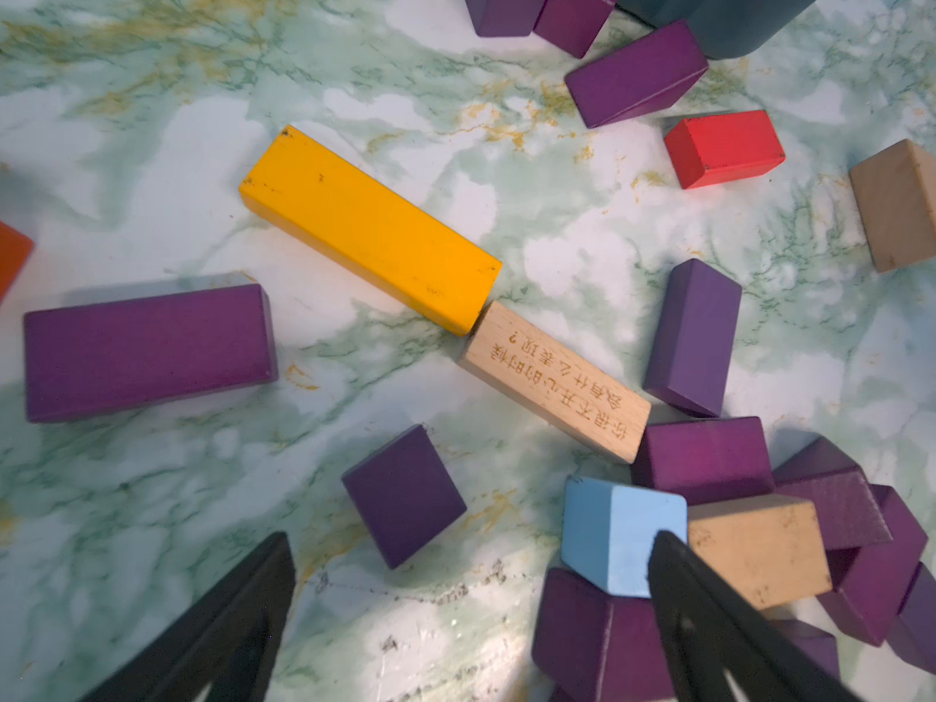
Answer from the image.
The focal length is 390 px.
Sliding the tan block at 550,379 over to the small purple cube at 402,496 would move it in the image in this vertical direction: down.
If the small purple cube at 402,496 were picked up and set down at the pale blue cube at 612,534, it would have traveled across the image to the right.
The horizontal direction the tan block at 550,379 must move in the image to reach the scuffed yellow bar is left.
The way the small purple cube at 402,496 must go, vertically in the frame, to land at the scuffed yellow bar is up.
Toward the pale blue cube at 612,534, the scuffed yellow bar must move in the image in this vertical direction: down.
